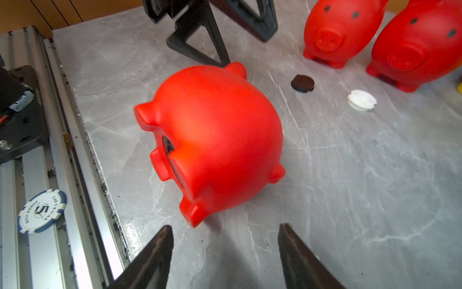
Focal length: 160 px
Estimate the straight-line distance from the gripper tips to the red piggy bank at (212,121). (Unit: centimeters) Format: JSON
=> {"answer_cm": 6.2}
